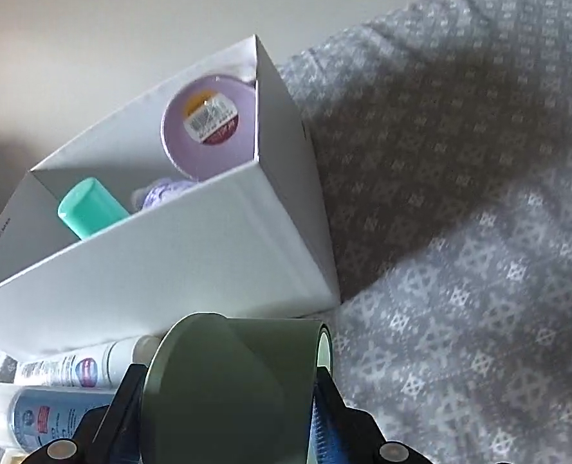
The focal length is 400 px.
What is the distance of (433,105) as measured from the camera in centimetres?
32.1

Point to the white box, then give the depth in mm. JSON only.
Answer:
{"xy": [222, 249], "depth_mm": 205}

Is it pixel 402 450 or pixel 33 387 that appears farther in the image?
pixel 33 387

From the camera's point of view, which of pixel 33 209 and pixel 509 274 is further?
pixel 33 209

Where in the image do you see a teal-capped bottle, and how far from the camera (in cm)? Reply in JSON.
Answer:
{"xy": [88, 210], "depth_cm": 22.5}

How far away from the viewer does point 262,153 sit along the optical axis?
18.4 centimetres

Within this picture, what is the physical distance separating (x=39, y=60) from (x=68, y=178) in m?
0.943

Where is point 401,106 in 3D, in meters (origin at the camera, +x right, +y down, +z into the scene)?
(0.109, -0.116, 0.343)

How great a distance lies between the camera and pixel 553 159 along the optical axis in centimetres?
22.4

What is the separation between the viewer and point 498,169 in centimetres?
24.7

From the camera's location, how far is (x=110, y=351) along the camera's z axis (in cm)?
22.8

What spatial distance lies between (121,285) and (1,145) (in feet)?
4.490

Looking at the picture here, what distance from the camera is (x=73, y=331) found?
253 mm

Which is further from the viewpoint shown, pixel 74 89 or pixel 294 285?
pixel 74 89

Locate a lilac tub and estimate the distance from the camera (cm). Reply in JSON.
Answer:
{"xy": [210, 130], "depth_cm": 25.3}

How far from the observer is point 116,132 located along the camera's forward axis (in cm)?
36.3

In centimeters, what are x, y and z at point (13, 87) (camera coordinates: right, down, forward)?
(-88.2, -51.6, 103.4)

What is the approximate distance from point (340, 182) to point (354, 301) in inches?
4.49

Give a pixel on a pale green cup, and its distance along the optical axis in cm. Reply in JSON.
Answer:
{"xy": [236, 423], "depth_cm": 9.7}

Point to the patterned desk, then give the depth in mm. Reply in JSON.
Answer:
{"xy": [480, 287], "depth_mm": 208}

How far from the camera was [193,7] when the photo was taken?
0.983 meters

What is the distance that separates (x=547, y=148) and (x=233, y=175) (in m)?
0.220
